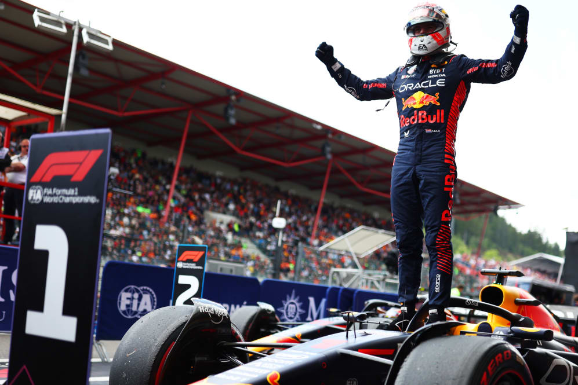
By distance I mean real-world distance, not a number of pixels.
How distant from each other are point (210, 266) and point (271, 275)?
7.89 ft

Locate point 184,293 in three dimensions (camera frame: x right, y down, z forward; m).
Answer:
(-1.12, 1.08, 6.09)

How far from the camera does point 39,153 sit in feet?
7.58

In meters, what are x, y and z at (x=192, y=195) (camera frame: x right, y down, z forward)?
(-3.86, 0.12, 22.69)

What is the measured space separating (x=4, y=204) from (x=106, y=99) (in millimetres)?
11466

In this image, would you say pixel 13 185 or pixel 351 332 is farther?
pixel 13 185

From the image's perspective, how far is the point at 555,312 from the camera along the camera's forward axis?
6332 mm

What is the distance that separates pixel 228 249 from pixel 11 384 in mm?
11908

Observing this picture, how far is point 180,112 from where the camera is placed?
64.3ft

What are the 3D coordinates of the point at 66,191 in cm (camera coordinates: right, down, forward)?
(-86, 0, 218)

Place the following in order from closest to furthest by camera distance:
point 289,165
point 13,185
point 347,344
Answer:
point 347,344 → point 13,185 → point 289,165

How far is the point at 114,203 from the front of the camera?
55.6 ft

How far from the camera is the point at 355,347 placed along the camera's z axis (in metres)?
2.99

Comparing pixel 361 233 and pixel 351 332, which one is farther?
pixel 361 233

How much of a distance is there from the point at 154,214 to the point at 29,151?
17.6 metres

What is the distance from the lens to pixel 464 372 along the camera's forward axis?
2430 millimetres

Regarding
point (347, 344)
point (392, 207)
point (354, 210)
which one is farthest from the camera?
point (354, 210)

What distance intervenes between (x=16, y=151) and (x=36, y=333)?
52.5ft

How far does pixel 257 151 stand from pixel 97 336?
58.1ft

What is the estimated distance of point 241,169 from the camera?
27031 mm

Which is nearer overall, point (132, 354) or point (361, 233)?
point (132, 354)

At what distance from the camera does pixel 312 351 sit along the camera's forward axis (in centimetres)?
294

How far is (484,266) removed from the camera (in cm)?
3306
